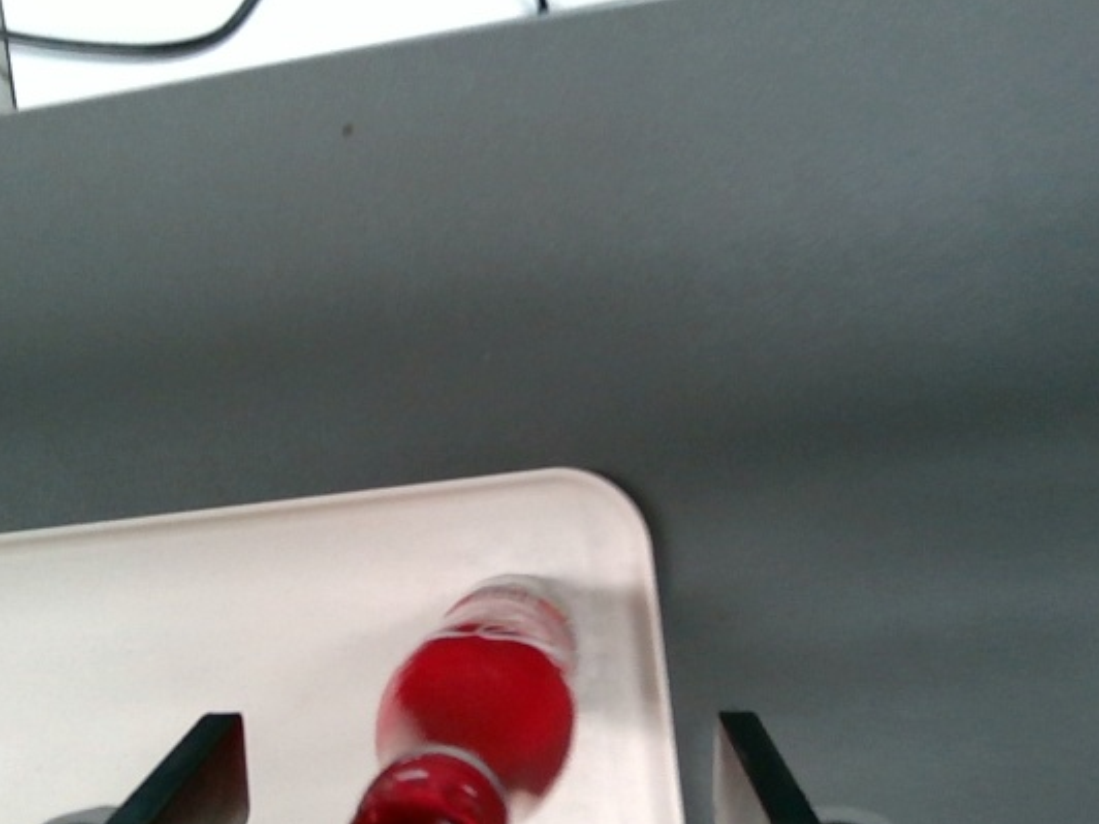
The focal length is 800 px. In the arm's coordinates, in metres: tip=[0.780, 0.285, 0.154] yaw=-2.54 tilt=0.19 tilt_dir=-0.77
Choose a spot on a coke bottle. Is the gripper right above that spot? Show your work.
Coke bottle: pixel (482, 715)
Where the gripper would land: (494, 670)
Offset right in the picture ~ -0.002 m
Offset up in the picture ~ -0.010 m
Picture right, in the arm's axes = (cos(yaw), sin(yaw)) = (cos(-2.54), sin(-2.54)) = (-0.824, -0.566)
Picture up, in the arm's axes = (-sin(yaw), cos(yaw)) = (0.566, -0.824)
Move = offset right * picture right + offset up * picture up = -0.002 * (-0.824, -0.566) + (-0.010) * (0.566, -0.824) = (-0.004, 0.009) m
Target = tip + move = (0.780, 0.285) + (-0.004, 0.009) = (0.776, 0.294) m
Length of the move = sqrt((-0.004)**2 + 0.009**2) = 0.010 m
Lined up (within 0.02 m)? 0.010 < 0.02, so yes
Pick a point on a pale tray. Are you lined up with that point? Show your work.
Pale tray: pixel (162, 639)
Where the gripper would land: (494, 670)
Offset right in the picture ~ -0.140 m
Offset up in the picture ~ -0.008 m, ignoring height (the point only appears above the landing spot because of the viewpoint)
Picture right, in the arm's axes = (cos(yaw), sin(yaw)) = (cos(-2.54), sin(-2.54)) = (-0.824, -0.566)
Picture up, in the arm's axes = (-sin(yaw), cos(yaw)) = (0.566, -0.824)
Move = offset right * picture right + offset up * picture up = -0.140 * (-0.824, -0.566) + (-0.008) * (0.566, -0.824) = (0.111, 0.086) m
Target = tip + move = (0.780, 0.285) + (0.111, 0.086) = (0.891, 0.371) m
Length of the move = sqrt(0.111**2 + 0.086**2) = 0.140 m
Lined up (within 0.02 m)? 0.140 >= 0.02, so no
